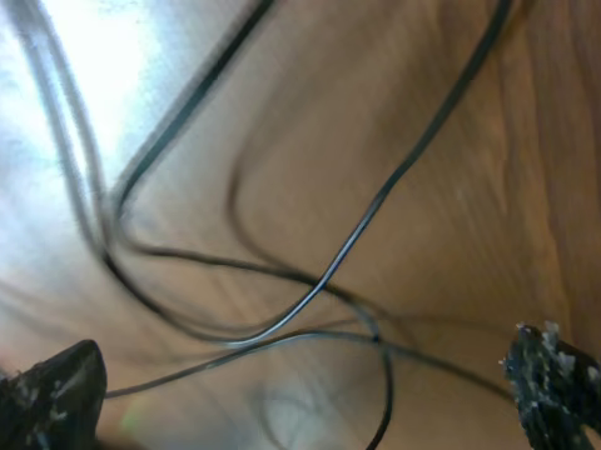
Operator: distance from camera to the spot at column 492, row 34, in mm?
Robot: 182mm
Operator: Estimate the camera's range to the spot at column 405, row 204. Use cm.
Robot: 22.9cm
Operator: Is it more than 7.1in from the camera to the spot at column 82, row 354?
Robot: nope
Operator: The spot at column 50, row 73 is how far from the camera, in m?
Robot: 0.195m
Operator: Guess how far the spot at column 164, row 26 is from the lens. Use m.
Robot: 0.183m
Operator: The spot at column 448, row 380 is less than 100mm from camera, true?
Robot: nope
